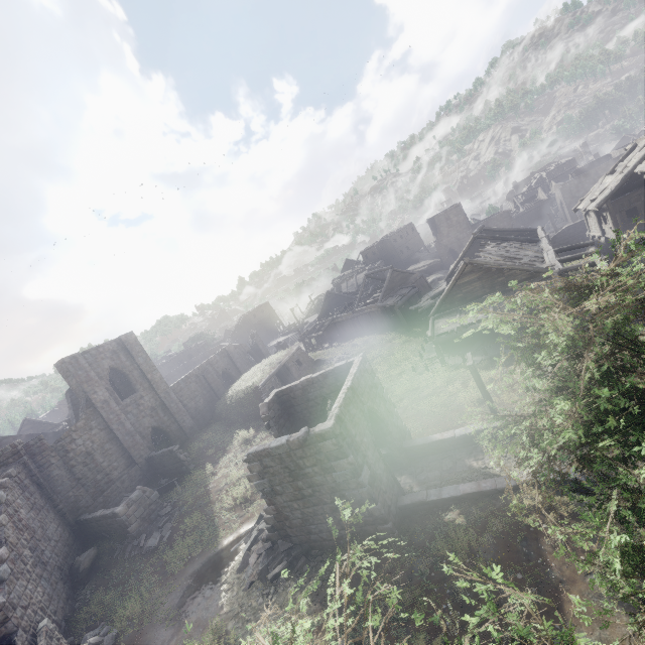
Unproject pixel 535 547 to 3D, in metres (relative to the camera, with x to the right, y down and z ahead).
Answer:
(5.75, 6.07, 8.70)

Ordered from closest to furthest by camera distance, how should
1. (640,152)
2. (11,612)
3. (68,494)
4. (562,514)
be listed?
(562,514)
(11,612)
(68,494)
(640,152)

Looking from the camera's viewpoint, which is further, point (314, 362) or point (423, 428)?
point (314, 362)

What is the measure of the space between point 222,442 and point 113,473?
7.62 meters

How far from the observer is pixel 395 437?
14812 millimetres

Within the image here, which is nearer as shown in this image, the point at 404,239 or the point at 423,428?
the point at 423,428

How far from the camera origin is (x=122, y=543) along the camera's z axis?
60.3 feet

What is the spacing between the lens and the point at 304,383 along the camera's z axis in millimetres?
17250

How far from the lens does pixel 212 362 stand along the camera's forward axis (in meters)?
35.0

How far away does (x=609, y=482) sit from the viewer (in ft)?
9.12

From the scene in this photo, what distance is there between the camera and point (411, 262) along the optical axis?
67.9 m

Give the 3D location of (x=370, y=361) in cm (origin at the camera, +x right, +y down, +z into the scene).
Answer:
(465, 377, 3130)

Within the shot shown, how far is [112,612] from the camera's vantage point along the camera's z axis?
48.3ft

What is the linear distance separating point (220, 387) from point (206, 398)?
2.04m

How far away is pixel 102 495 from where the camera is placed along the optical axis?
22.1 metres

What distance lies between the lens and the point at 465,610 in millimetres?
8000

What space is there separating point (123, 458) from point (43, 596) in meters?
10.5

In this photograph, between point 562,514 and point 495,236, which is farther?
point 495,236

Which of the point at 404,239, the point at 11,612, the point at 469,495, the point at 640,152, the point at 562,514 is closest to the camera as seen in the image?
the point at 562,514

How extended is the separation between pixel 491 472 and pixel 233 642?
35.1 feet

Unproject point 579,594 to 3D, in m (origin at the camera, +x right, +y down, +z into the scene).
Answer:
(6.00, 6.33, 7.52)

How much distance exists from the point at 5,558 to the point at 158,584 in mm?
6276

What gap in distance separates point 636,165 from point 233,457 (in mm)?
37375
